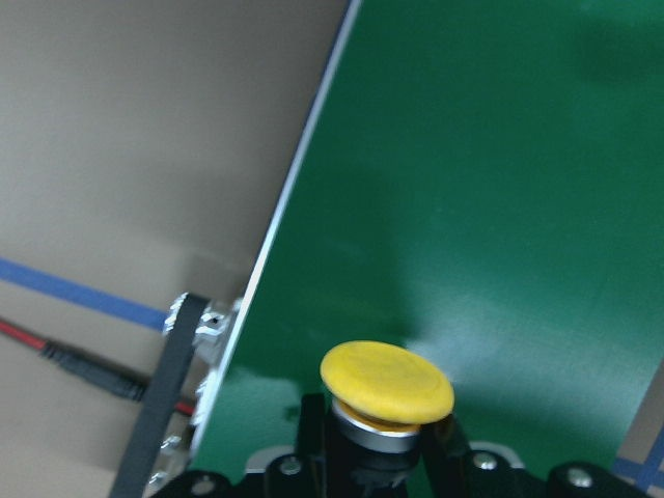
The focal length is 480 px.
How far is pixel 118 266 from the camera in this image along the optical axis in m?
0.226

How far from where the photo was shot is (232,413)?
6.53 inches

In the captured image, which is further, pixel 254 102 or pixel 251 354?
pixel 254 102

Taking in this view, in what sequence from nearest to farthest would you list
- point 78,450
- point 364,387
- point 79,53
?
1. point 364,387
2. point 79,53
3. point 78,450

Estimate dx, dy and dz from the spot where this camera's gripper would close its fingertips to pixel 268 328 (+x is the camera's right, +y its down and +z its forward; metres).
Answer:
(-0.035, -0.031, 0.002)

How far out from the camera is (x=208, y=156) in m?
0.222

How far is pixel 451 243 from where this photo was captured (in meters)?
0.162

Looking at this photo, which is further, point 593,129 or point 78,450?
point 78,450

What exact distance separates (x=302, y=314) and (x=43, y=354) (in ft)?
0.479

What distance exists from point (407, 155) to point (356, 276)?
0.044 m

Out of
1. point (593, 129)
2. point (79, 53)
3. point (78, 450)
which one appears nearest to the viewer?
point (593, 129)

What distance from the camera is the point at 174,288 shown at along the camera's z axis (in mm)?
230

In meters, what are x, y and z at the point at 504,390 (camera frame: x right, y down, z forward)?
(0.060, 0.051, 0.171)

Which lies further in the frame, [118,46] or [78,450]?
[78,450]

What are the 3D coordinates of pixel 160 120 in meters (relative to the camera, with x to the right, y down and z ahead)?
(-0.080, -0.058, 0.218)

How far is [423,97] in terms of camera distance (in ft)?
0.507

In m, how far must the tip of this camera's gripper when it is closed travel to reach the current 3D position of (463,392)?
0.035

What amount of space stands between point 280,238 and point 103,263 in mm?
114

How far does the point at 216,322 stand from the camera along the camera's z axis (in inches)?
7.82

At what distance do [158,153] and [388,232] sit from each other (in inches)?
4.80

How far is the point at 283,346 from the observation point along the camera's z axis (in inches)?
6.45

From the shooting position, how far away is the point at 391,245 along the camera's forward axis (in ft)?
0.529

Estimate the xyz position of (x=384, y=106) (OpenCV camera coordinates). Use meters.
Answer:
(0.015, -0.046, 0.154)

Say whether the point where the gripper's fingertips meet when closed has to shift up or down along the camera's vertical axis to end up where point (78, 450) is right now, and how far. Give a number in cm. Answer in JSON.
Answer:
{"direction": "down", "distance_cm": 4.3}

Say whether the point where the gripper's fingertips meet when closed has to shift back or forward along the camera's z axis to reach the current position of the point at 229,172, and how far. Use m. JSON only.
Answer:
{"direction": "forward", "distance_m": 0.063}

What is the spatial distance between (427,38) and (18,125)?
183 millimetres
